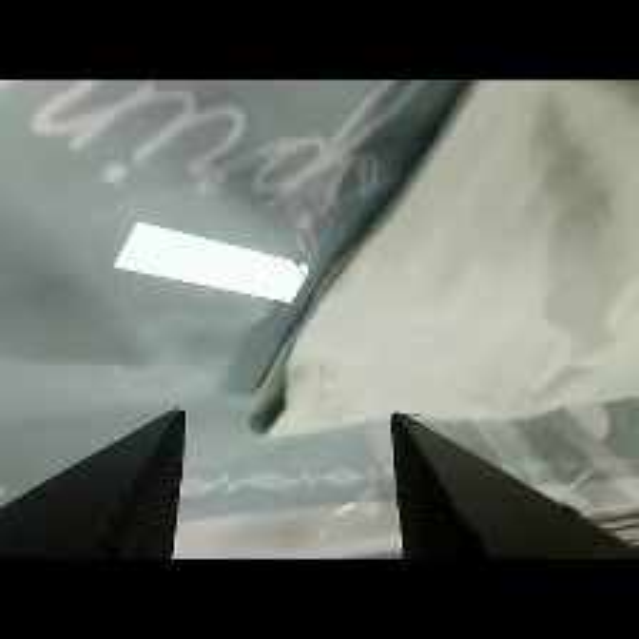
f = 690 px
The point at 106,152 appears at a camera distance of 144 millimeters.
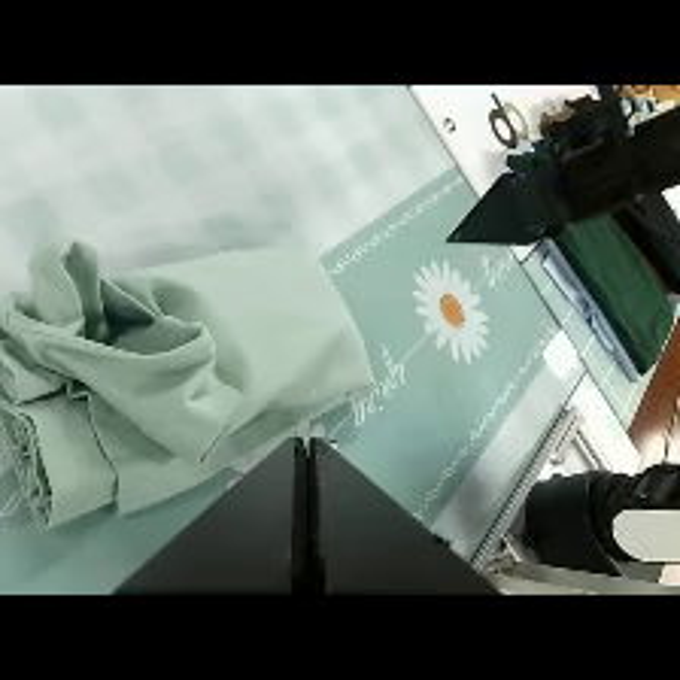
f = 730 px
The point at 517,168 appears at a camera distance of 984 millimeters.
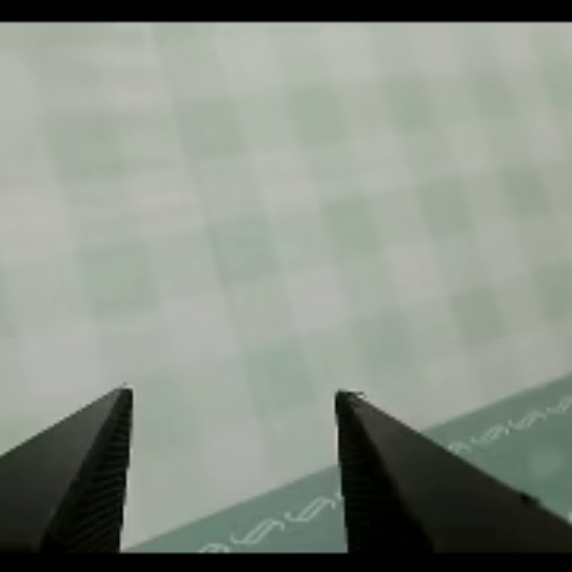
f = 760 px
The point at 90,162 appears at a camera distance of 420 millimeters.
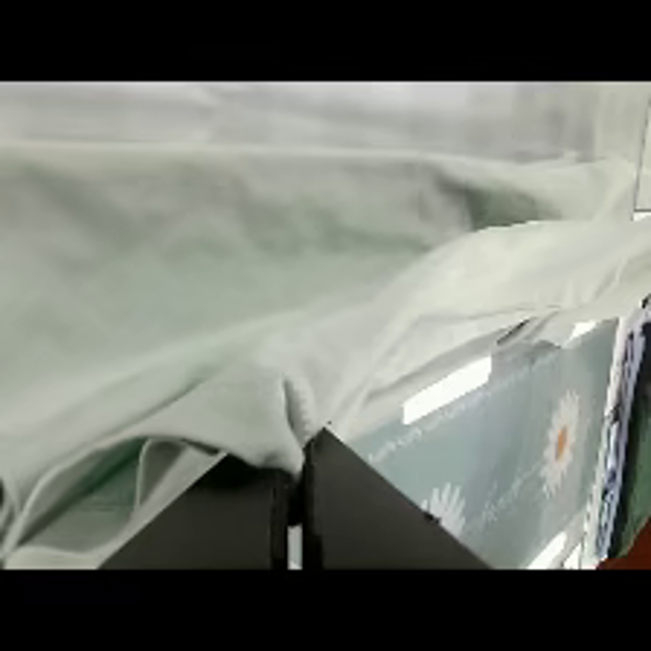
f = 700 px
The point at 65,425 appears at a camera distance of 239 millimeters.
